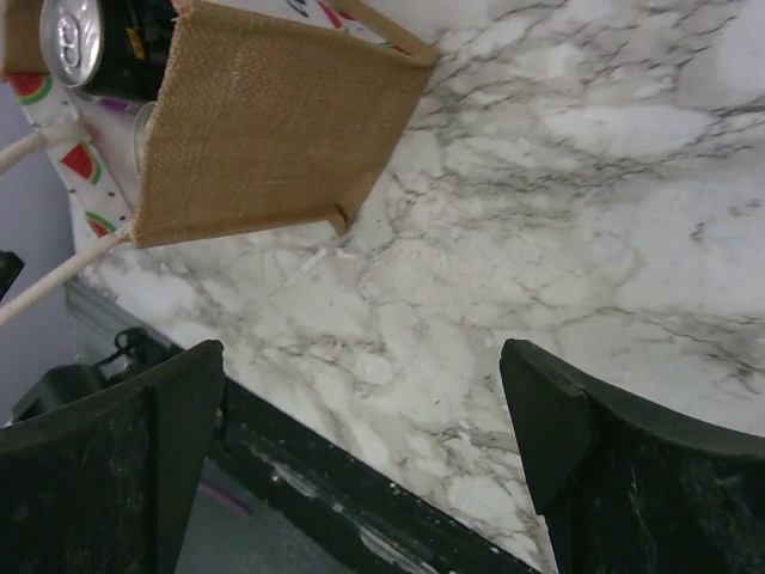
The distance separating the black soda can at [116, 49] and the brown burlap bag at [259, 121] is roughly 99 millimetres.
